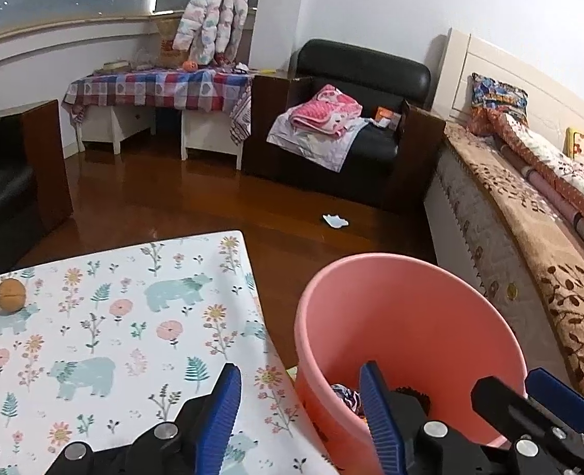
[request] Distance from camera to the surface at x=286, y=162 minus distance to the surface at x=495, y=440: what is it?
[reply] roughly 5 ft
[request] What's the distance from my viewpoint to the surface at x=496, y=109?
[reply] roughly 5 ft
[request] Depth estimate for the surface at x=362, y=182, please.
[reply] roughly 5 ft
[request] I'm trying to tell which is farther from the camera, the surface at x=111, y=214 or the surface at x=340, y=470.
[reply] the surface at x=111, y=214
[request] Checking: how far is the surface at x=550, y=196 from the surface at x=495, y=440?
[reply] roughly 3 ft
[request] I'd like to know the distance between the surface at x=111, y=214 and the surface at x=286, y=162.
[reply] roughly 3 ft
[request] how far the surface at x=340, y=470 from the surface at x=496, y=109
[reply] roughly 6 ft
[request] Does the surface at x=550, y=196 fall at a range of less than 1.1 ft from the camera? (yes/no)
[reply] no
